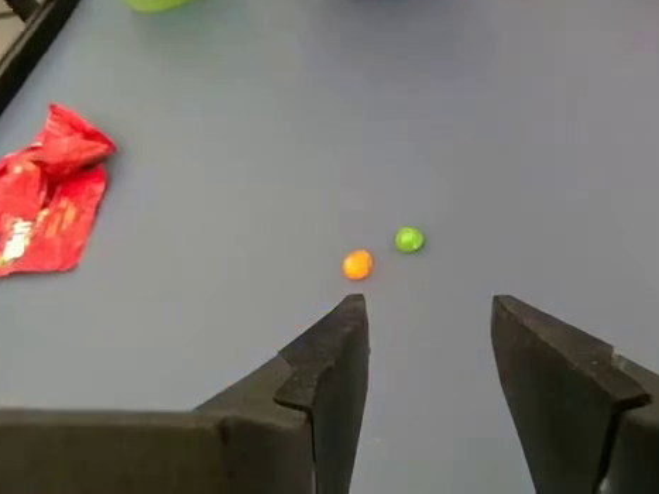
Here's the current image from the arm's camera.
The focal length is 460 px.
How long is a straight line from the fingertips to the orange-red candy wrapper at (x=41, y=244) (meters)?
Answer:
About 0.307 metres.
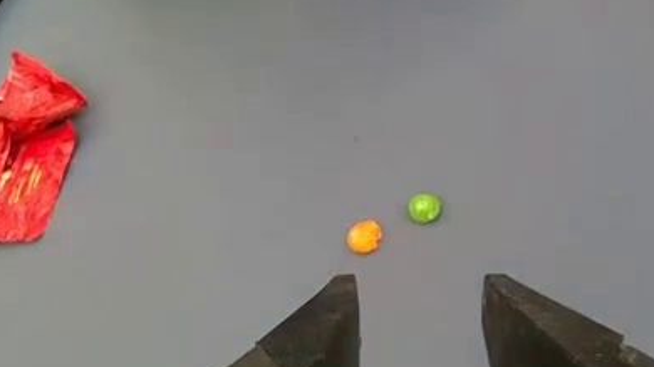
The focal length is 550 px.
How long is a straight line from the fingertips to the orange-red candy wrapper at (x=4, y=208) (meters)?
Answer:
About 0.305 metres.
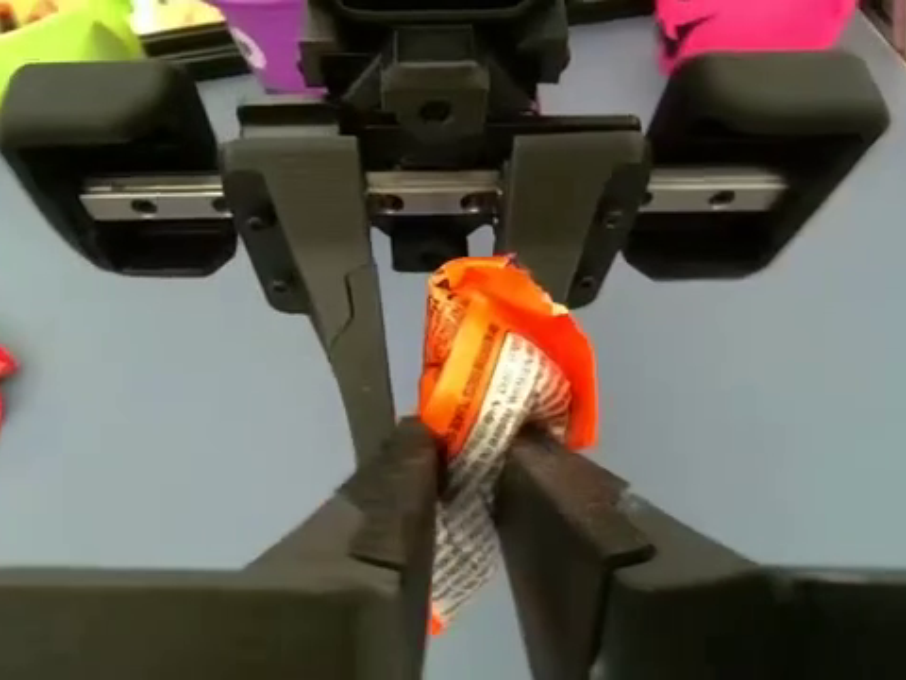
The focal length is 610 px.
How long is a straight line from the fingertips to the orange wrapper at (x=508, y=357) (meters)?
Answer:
About 0.021 metres.
